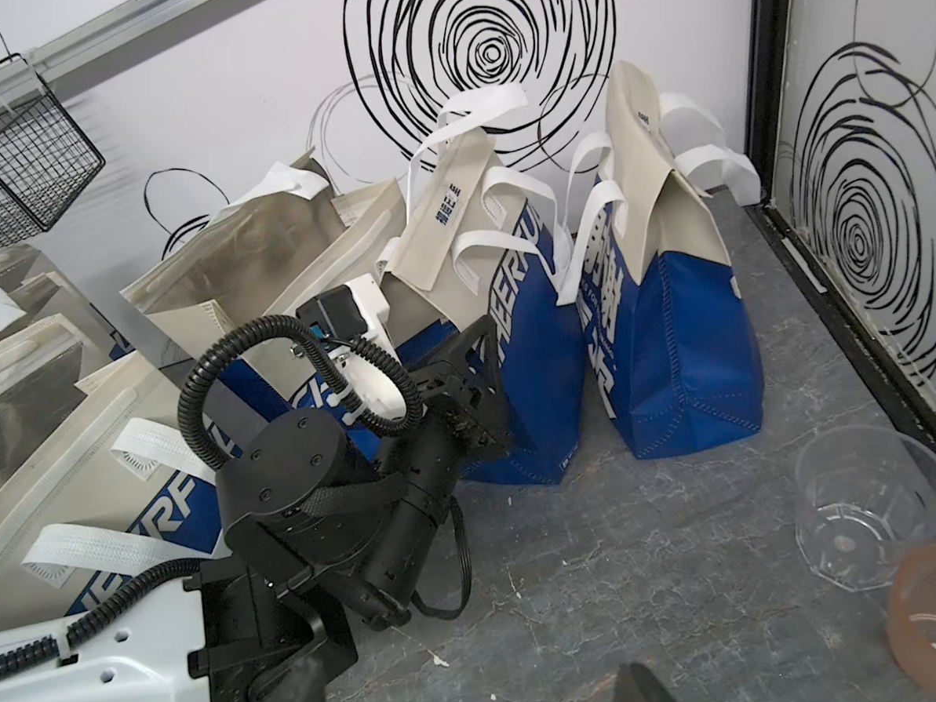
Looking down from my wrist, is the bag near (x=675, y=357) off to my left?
no
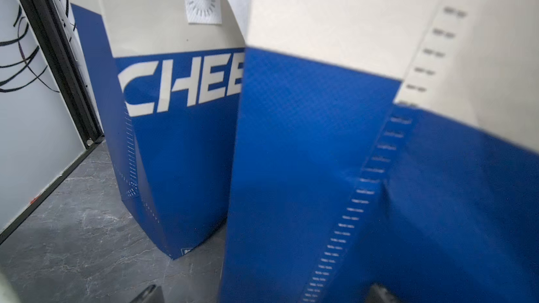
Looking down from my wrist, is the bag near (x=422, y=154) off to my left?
no
